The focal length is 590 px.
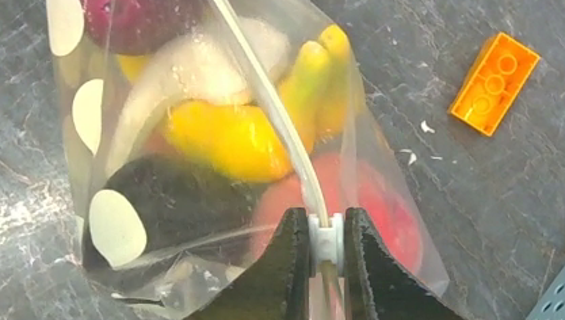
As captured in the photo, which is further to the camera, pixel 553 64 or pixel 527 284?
pixel 553 64

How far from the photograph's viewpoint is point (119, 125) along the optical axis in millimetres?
219

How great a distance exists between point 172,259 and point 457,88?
26.3 cm

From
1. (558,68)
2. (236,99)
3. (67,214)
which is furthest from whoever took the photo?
(558,68)

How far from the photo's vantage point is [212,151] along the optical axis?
205mm

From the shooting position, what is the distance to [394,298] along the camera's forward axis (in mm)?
86

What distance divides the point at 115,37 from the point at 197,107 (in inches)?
1.57

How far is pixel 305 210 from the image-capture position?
138 millimetres

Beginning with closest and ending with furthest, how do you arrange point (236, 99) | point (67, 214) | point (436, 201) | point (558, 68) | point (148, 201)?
point (236, 99)
point (148, 201)
point (67, 214)
point (436, 201)
point (558, 68)

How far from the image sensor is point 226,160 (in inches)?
8.01

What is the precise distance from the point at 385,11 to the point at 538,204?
6.84 inches

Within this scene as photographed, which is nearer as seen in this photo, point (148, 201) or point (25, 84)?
point (148, 201)

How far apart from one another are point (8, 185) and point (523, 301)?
33.2 centimetres

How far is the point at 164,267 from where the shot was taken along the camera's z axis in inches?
8.84

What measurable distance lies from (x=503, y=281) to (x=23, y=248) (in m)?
0.300

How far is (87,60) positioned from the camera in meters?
0.222

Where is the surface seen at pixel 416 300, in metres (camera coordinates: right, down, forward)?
(0.020, 0.021, 0.086)

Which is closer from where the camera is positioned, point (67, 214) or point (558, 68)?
point (67, 214)

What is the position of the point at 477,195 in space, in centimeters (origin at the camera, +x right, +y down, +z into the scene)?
(13.4, 2.5, 39.1)

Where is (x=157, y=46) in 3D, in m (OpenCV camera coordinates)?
(-0.042, -0.038, 0.202)

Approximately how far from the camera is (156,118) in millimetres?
211

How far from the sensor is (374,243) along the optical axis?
0.115 metres

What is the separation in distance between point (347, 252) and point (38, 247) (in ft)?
0.954
